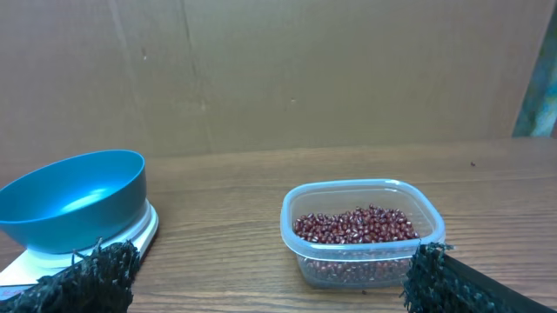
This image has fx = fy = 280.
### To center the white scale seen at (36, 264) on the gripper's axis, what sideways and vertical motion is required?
left 28.1 centimeters, then down 18.1 centimeters

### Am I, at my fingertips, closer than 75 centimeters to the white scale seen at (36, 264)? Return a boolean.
true

